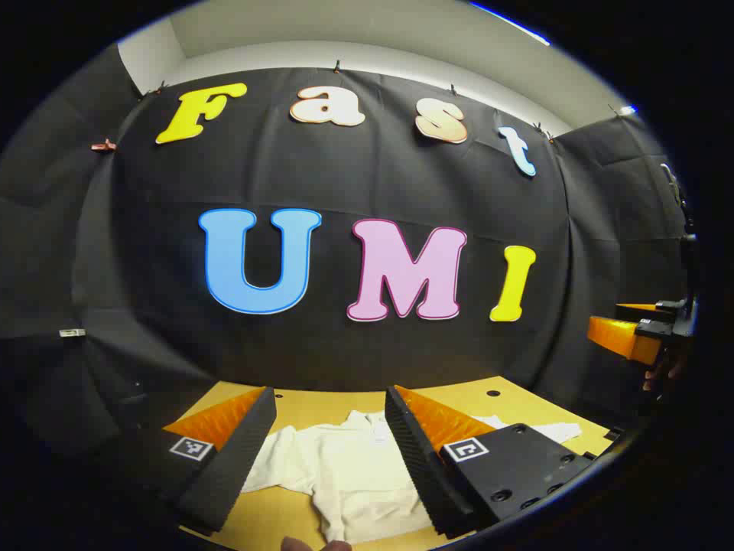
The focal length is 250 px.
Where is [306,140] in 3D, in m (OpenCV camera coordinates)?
(-0.161, -0.451, 0.600)

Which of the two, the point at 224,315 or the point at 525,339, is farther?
the point at 525,339

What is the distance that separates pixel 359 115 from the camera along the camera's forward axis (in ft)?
2.10

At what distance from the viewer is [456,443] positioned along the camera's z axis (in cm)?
6.8

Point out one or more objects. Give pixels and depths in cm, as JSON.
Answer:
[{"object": "wooden table", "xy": [317, 399], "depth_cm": 66.9}, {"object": "white garment", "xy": [340, 467], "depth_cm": 34.3}]

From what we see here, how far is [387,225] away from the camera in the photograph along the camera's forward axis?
0.65 meters

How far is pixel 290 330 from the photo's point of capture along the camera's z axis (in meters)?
0.65

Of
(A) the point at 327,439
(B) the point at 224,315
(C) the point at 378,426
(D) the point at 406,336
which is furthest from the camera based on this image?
(D) the point at 406,336

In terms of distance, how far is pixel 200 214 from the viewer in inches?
21.24

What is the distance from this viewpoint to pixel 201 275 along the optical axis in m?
0.56

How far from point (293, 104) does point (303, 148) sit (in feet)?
0.73

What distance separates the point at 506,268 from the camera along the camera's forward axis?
75.5 cm

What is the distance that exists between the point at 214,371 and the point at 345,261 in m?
0.60

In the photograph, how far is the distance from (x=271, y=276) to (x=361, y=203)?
329 mm

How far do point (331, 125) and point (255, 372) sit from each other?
92.1cm

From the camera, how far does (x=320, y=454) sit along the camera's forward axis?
382 millimetres

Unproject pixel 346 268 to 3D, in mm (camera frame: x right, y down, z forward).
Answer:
(-54, -20, 653)

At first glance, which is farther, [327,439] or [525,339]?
[525,339]
